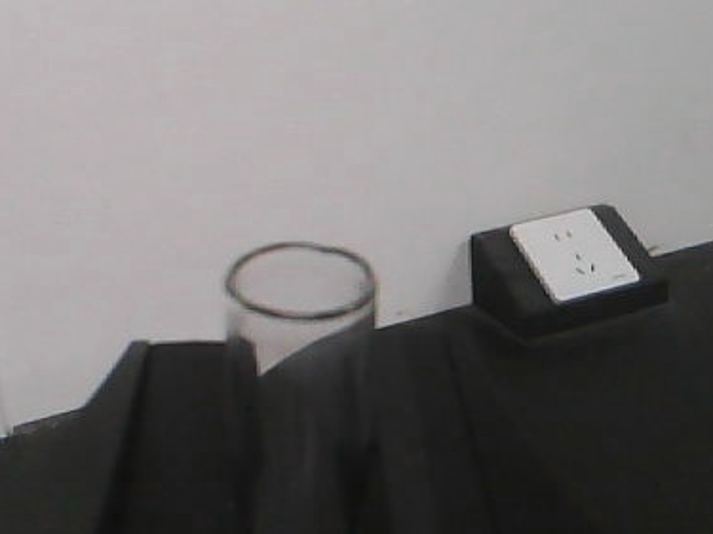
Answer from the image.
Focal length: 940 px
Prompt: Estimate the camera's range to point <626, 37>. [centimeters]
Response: 85.5

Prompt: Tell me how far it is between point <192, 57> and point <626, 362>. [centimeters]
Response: 41.2

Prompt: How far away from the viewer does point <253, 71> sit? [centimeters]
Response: 72.6

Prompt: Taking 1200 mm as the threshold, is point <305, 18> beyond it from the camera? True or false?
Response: False

